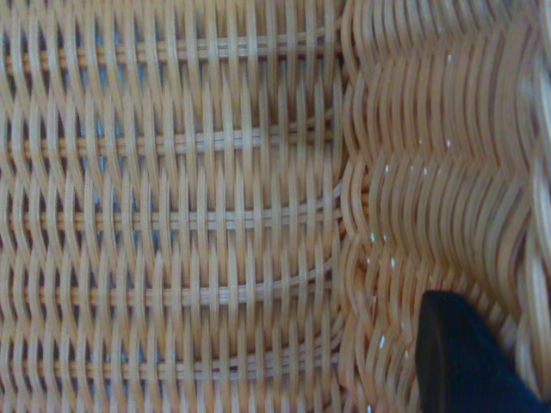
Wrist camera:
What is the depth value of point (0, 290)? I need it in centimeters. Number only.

19.2

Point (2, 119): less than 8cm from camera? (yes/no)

no

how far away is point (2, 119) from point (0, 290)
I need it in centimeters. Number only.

6.1

